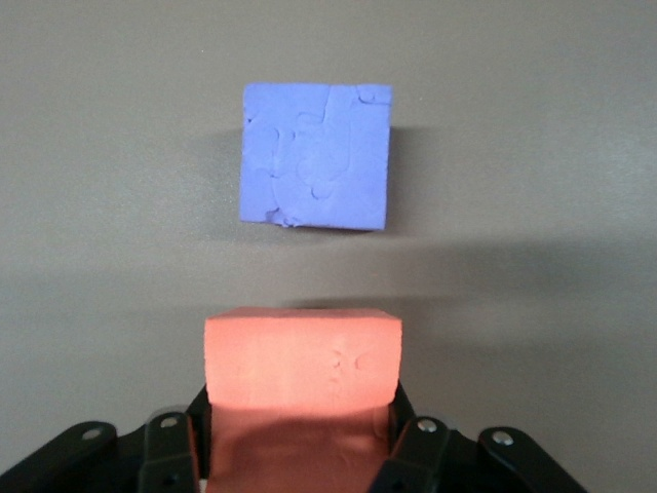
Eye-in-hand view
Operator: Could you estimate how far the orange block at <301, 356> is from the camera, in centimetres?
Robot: 12.7 centimeters
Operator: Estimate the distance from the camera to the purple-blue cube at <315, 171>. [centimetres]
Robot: 16.5 centimeters
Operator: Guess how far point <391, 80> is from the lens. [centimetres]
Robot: 21.7 centimeters
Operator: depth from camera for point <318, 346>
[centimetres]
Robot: 12.7 centimeters
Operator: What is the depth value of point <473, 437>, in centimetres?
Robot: 22.3 centimeters
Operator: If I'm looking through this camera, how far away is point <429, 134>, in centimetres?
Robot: 21.7 centimeters
